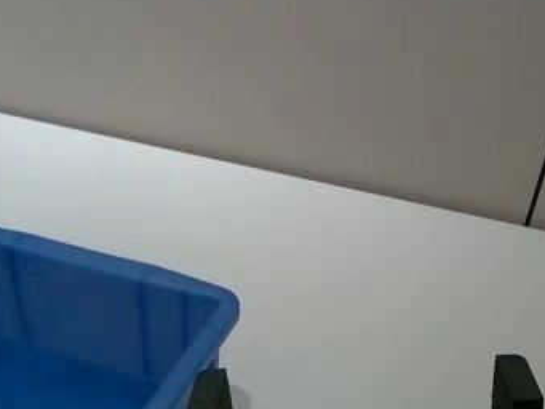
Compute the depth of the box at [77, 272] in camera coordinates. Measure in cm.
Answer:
33.0
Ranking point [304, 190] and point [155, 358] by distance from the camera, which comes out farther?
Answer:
point [304, 190]
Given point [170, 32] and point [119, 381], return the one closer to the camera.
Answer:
point [119, 381]
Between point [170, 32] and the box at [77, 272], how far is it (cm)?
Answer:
29.1
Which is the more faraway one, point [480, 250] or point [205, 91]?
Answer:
point [205, 91]
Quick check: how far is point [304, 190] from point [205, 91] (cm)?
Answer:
12.6
